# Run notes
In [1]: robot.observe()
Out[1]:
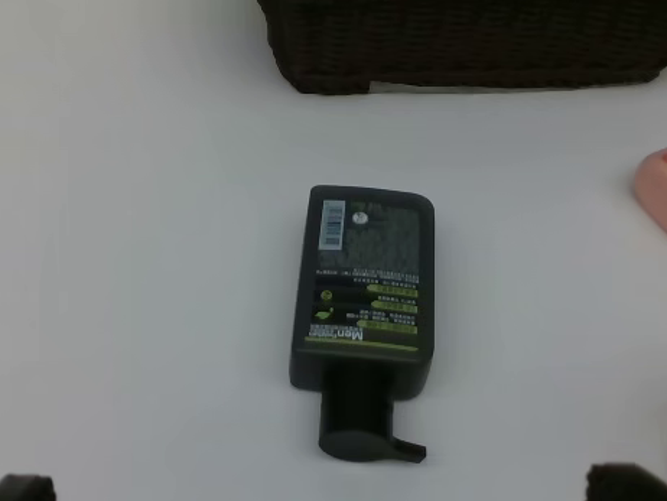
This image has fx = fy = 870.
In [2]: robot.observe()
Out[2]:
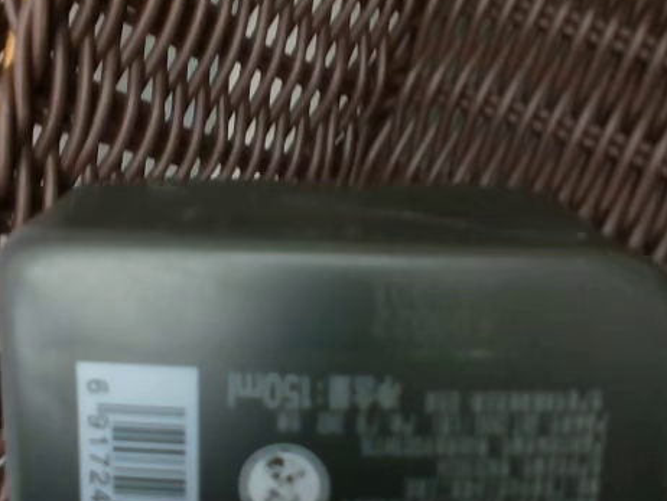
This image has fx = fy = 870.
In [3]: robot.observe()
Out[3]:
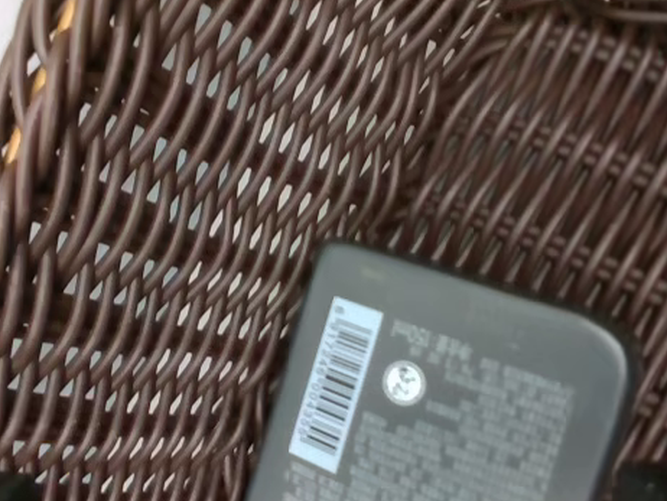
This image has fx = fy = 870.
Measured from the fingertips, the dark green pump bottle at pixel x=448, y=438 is 1.8 in away.
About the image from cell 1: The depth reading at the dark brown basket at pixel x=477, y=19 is 18.6 in.
